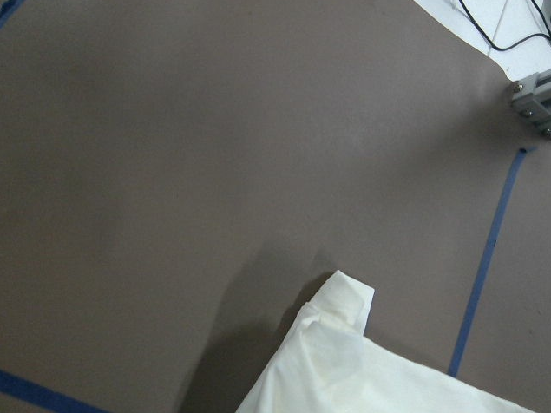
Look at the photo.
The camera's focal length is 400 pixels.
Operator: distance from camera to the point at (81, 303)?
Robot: 9.0 inches.
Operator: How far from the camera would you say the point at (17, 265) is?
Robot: 8.7 inches.
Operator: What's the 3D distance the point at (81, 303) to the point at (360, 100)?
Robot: 9.6 inches.
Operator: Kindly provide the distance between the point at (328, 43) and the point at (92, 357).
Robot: 10.8 inches.
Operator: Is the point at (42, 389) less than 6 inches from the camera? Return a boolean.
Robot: False
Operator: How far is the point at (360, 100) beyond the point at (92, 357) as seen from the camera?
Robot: 3.7 inches.
